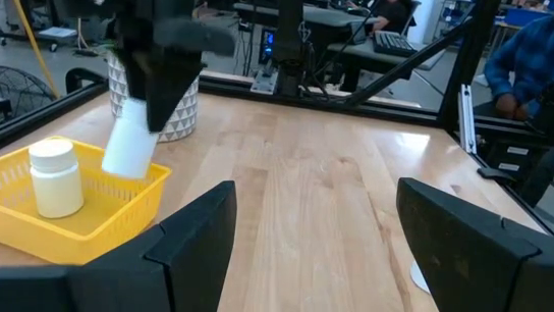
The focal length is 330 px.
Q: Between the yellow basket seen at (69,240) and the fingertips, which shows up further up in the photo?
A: The fingertips.
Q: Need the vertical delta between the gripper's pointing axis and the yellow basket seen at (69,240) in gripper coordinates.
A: Down 110 millimetres.
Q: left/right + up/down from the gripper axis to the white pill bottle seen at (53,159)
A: Left 225 millimetres, then down 72 millimetres.
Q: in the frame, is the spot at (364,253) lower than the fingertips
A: Yes.
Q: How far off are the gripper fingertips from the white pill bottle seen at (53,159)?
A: About 296 millimetres.
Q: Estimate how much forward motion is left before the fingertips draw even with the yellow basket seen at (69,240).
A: About 113 millimetres.
